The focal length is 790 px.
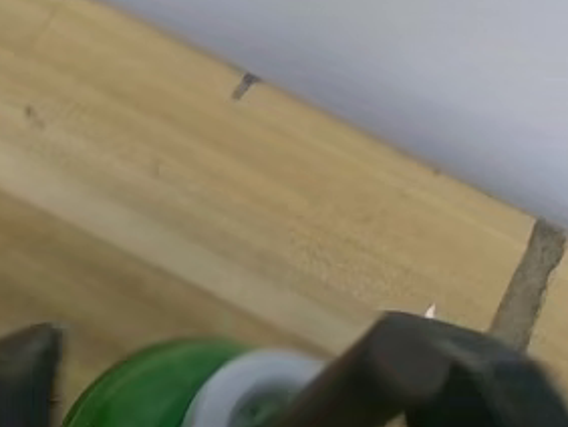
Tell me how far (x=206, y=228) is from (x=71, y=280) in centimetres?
3.5

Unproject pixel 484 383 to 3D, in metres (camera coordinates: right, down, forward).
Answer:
(0.019, 0.016, 0.077)

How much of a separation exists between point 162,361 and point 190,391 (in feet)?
0.034

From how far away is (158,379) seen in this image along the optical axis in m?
0.097

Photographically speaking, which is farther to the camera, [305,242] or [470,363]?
[305,242]

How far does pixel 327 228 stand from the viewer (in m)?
0.193

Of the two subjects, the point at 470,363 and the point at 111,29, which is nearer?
the point at 470,363

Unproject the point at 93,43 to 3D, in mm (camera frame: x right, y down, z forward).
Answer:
(-48, -43, 198)

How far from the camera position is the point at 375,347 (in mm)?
70

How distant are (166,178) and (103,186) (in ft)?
0.051

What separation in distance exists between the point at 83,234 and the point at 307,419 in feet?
0.339

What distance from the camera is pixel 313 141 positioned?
0.683ft

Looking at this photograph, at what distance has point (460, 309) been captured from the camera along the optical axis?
0.193 metres

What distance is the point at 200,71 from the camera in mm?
207

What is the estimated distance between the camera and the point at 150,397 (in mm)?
95

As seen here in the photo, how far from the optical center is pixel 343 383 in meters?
0.073

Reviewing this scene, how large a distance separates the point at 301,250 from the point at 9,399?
4.70 inches

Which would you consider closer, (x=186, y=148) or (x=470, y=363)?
(x=470, y=363)

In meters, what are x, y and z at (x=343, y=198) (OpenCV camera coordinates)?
(0.014, -0.003, 0.200)

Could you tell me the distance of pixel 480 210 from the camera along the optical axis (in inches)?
8.52

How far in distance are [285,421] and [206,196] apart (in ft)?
0.365
